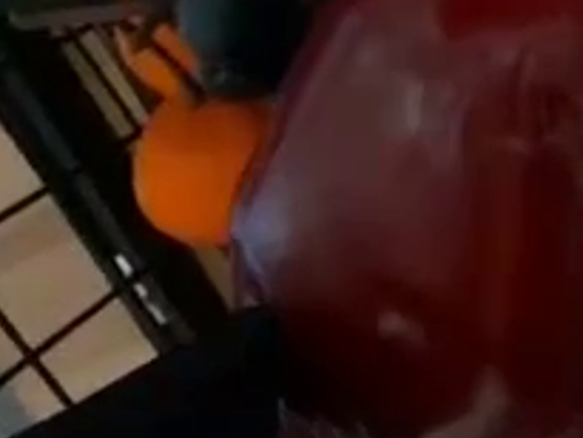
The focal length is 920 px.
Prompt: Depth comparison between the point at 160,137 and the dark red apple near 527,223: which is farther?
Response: The point at 160,137

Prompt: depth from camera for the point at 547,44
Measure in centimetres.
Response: About 8.4 cm

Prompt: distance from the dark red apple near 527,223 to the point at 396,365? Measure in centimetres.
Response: About 2.1 cm

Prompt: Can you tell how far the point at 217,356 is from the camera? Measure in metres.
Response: About 0.093 m

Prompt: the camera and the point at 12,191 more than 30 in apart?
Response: No

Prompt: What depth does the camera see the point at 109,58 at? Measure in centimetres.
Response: About 29.1 cm

